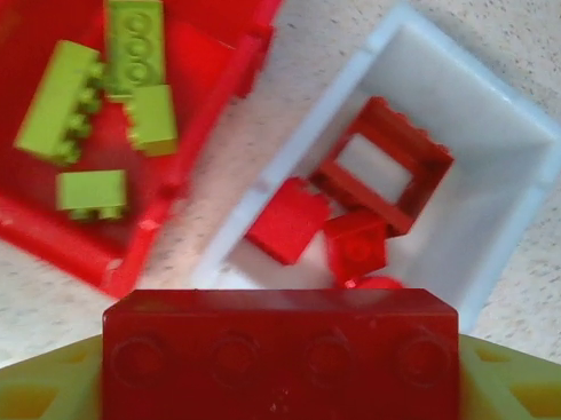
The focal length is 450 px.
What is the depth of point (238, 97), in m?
0.29
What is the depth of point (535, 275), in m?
0.30
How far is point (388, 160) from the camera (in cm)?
29.5
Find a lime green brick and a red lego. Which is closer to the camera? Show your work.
Lime green brick: pixel (92, 193), depth ~ 23.2 cm
Red lego: pixel (328, 375), depth ~ 7.3 cm
Depths: 7.3 < 23.2
Answer: red lego
